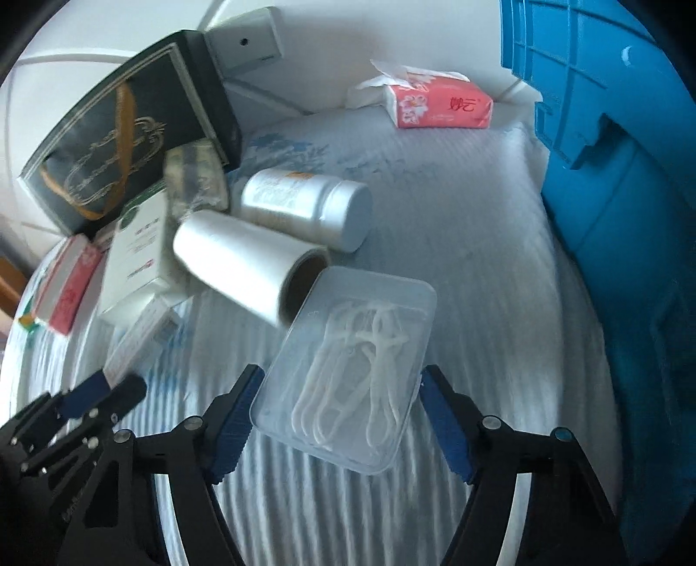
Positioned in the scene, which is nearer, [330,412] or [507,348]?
[330,412]

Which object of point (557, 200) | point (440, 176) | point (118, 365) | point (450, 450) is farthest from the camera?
point (440, 176)

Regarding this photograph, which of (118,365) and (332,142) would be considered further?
(332,142)

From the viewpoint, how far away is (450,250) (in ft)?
0.530

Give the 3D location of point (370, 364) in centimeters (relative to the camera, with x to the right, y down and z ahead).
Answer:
(1.1, 2.7, 10.6)

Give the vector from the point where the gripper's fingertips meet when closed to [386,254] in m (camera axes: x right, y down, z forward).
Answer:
(0.027, -0.062, 0.038)

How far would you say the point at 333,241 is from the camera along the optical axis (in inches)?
5.79

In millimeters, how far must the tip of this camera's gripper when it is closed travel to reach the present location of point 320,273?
49

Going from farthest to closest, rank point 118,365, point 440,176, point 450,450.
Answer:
1. point 440,176
2. point 118,365
3. point 450,450

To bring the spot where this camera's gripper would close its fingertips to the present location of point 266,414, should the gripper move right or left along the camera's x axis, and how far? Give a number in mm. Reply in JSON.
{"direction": "left", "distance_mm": 31}

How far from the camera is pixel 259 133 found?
11.72 inches

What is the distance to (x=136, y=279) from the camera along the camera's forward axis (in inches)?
5.76

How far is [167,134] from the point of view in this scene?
18.8 cm

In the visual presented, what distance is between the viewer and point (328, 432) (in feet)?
0.300

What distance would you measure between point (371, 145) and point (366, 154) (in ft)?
0.063

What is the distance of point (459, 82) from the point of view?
0.685ft

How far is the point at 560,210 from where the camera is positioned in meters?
0.141

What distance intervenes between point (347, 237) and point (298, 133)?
0.705ft

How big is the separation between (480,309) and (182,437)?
0.499ft

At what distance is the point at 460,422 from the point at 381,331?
0.169 ft

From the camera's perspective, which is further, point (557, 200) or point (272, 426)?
point (557, 200)

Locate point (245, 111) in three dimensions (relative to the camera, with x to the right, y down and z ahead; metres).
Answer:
(-0.134, -0.253, 0.288)

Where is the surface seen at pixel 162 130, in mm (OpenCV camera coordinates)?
(-177, -162, 181)

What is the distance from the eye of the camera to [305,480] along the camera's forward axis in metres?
0.109

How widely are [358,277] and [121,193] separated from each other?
28.4cm

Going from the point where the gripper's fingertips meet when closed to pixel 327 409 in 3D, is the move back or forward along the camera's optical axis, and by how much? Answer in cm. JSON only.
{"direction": "back", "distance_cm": 3.3}

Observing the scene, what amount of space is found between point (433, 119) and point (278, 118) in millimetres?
210
